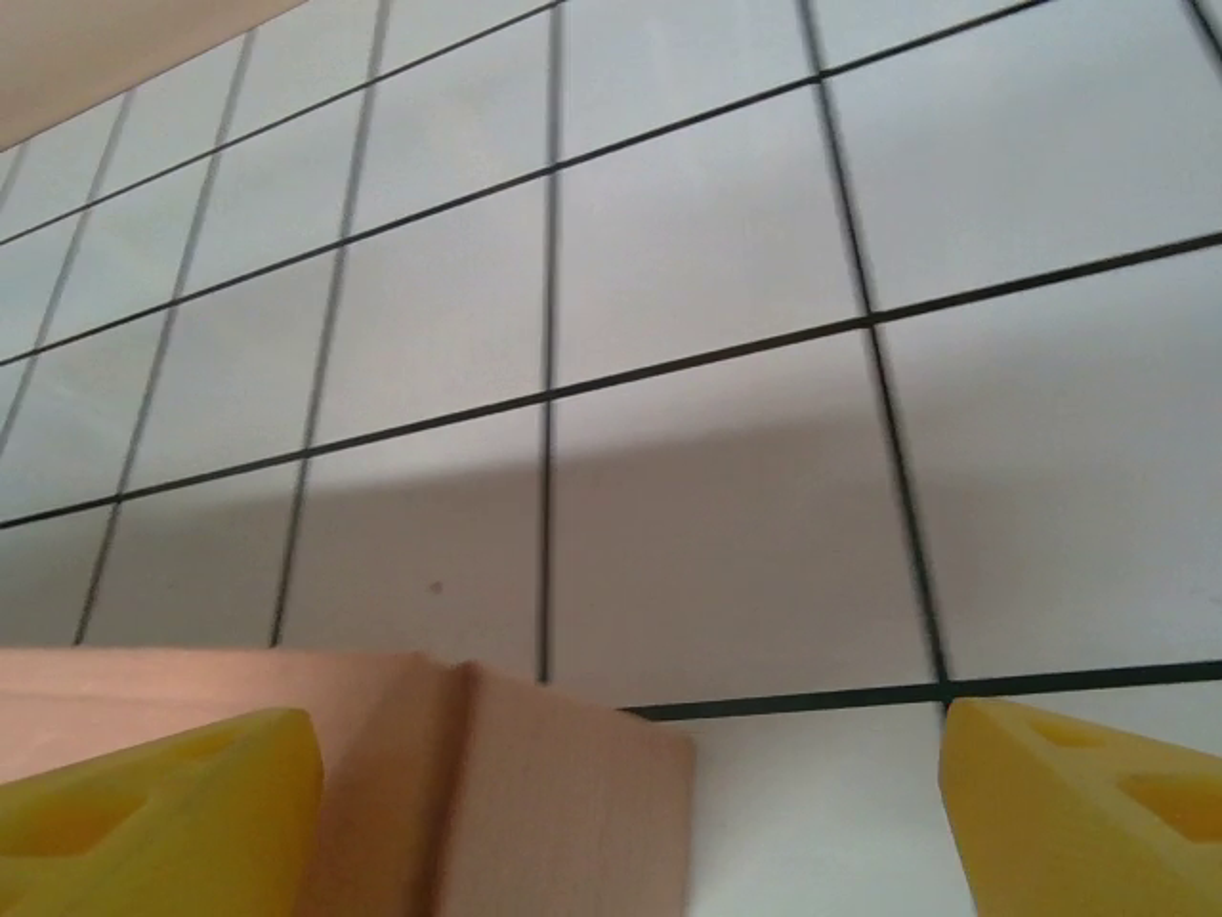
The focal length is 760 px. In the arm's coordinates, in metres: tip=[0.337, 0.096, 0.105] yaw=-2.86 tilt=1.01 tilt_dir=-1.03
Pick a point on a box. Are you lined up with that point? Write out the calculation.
Box: pixel (537, 803)
Going straight down, the gripper lands at: (786, 800)
Offset right in the picture ≈ -0.020 m
Offset up in the picture ≈ -0.006 m
Picture right, in the arm's axes = (cos(yaw), sin(yaw)) = (cos(-2.86), sin(-2.86)) = (-0.961, -0.278)
Picture up, in the arm's axes = (-sin(yaw), cos(yaw)) = (0.278, -0.961)
Move = offset right * picture right + offset up * picture up = -0.020 * (-0.961, -0.278) + (-0.006) * (0.278, -0.961) = (0.018, 0.011) m
Target = tip + move = (0.337, 0.096) + (0.018, 0.011) = (0.355, 0.107) m
Distance to move = sqrt(0.018^2 + 0.011^2) = 0.021 m
Lined up (within 0.02 m)? 0.021 >= 0.02, so no
